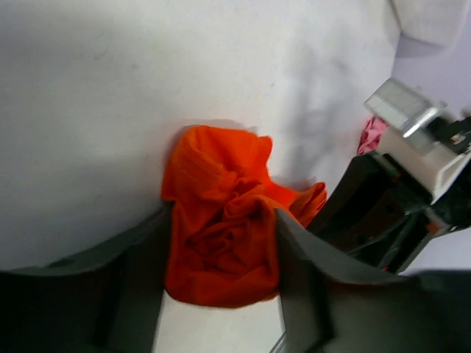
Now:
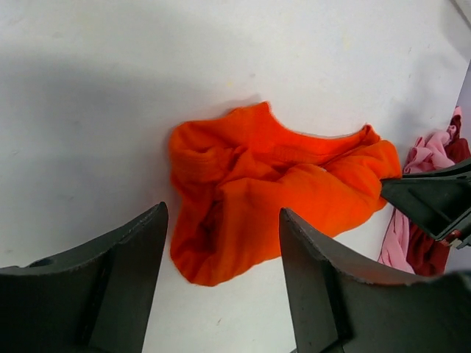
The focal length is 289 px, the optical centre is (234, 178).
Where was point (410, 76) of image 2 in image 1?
[364, 69]
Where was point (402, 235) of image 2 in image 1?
hidden
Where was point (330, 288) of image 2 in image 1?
on the gripper
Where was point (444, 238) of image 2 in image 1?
moved
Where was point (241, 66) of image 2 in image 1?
[264, 79]
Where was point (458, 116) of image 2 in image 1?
hidden
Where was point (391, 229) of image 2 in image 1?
hidden
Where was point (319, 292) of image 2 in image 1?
on the gripper
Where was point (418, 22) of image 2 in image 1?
[370, 21]
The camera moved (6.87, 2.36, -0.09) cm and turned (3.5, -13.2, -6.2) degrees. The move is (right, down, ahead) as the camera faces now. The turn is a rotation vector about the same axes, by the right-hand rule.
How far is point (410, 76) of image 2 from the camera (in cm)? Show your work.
In image 1: (364, 69)
Lens distortion: small
With the camera's turn undone = (364, 69) rotated by (-3.5, 13.2, 6.2) degrees = (463, 94)
Disparity in x = 463 - 410 = 53 px
Pixels from centre = 463 - 234 = 229 px
Depth = (focal length * move right - pixels from centre * move ahead) / disparity = (289 * 6.87 - 229 * (-0.09)) / 53 = (1985.43 - (-20.61)) / 53 = 2006.04 / 53 = 37.8 cm
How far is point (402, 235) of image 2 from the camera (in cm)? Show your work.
In image 1: hidden, so can't triangulate
Depth by eye: about 48.1 cm
